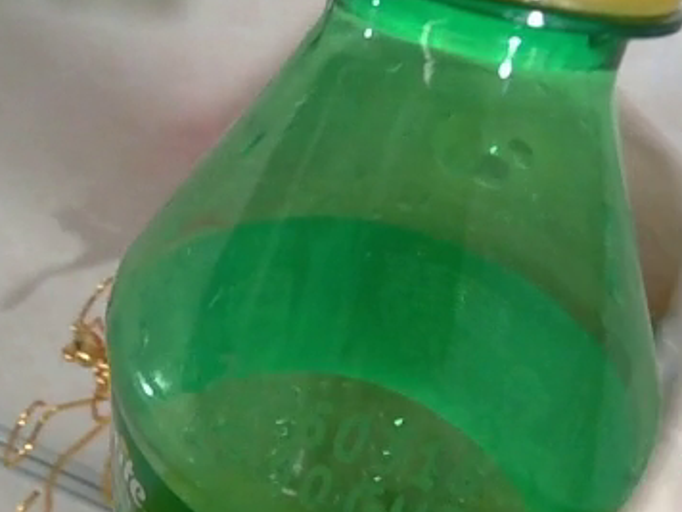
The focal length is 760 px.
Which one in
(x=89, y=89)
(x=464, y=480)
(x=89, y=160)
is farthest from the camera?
(x=89, y=160)

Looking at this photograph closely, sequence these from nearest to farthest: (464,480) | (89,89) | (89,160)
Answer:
(464,480) < (89,89) < (89,160)

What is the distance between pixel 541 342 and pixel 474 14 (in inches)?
1.26

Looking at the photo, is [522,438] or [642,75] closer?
[522,438]

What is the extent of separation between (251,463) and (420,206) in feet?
0.095

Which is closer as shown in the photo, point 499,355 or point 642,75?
point 499,355

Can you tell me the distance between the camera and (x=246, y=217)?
0.250 ft

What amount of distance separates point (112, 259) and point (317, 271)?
1.989 feet

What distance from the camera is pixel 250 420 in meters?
0.068

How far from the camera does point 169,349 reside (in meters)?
0.073

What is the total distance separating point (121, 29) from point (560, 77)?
0.452m

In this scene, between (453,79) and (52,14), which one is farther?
(52,14)

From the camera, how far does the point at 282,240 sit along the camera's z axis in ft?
0.242

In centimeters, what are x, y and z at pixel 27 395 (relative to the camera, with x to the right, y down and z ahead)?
(-35.2, 15.7, 83.9)

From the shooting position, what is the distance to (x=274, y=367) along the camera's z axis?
0.230 ft

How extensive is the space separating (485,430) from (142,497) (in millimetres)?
33

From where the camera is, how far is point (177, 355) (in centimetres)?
7.2

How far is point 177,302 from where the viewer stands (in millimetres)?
75

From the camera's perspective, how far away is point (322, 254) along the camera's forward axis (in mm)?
73

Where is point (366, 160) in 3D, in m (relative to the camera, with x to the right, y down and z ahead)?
(0.003, -0.009, 0.075)

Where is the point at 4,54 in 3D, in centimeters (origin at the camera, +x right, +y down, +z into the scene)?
(-22.2, -13.2, 49.8)

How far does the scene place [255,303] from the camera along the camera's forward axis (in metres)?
0.072
